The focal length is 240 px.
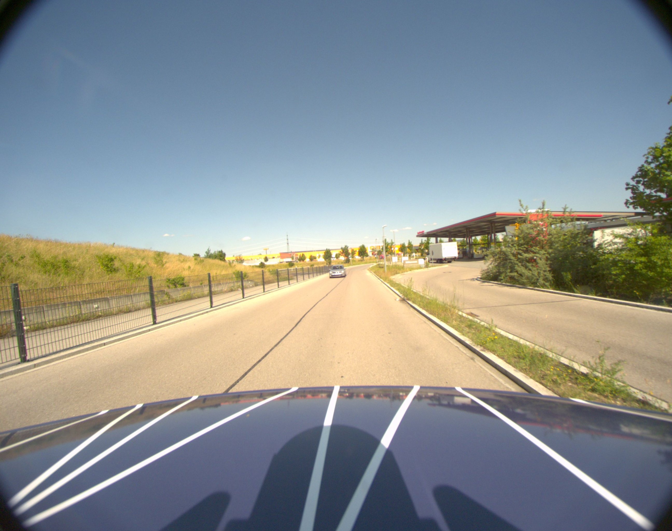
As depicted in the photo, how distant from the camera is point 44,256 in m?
15.4

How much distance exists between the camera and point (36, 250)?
14.7 metres

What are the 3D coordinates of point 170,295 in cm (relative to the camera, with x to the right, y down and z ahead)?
(-932, 156, 1322)

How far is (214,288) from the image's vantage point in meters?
16.9

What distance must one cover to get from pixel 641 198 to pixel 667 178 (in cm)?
122

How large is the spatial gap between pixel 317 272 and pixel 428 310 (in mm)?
25006

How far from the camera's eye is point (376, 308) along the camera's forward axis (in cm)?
865

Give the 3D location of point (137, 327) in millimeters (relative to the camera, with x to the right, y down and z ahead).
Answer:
(-6361, 1885, 7513)

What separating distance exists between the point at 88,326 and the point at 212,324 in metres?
5.19

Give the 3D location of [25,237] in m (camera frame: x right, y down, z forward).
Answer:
(-23.95, -2.35, 18.09)

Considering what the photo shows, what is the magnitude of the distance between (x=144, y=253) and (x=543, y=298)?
113 ft

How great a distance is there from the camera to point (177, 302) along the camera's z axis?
1320 centimetres

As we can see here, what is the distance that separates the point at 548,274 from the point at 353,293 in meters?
8.65

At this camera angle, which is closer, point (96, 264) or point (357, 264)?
point (96, 264)

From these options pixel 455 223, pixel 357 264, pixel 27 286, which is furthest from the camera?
pixel 357 264

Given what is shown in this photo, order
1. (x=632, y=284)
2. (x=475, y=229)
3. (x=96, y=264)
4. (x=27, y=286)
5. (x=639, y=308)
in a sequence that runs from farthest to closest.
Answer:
(x=475, y=229) > (x=96, y=264) > (x=27, y=286) > (x=632, y=284) > (x=639, y=308)

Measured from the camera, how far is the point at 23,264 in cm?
1332

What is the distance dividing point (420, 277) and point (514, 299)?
12.2 meters

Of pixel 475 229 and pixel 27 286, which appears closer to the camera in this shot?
pixel 27 286

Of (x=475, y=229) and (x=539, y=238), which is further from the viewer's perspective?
(x=475, y=229)

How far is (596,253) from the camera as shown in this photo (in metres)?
9.69

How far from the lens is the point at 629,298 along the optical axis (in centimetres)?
652

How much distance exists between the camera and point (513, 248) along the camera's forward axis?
10694 millimetres
